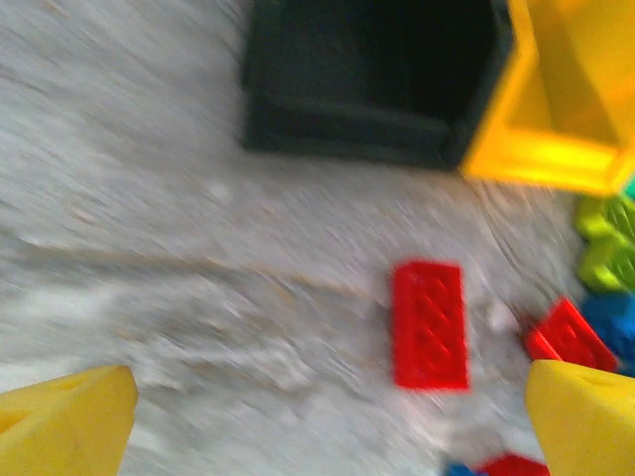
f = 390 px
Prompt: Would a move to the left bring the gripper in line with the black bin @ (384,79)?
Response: No.

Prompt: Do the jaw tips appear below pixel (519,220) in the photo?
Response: Yes.

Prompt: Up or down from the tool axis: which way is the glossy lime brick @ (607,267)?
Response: down

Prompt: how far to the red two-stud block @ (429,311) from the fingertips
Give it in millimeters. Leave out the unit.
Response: 115

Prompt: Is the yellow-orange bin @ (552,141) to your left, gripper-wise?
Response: No.

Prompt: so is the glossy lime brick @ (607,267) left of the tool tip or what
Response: No.

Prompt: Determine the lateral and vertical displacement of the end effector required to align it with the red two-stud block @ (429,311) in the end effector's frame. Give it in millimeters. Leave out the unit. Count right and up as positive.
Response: (51, -46)

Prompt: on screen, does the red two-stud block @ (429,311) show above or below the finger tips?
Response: Above.

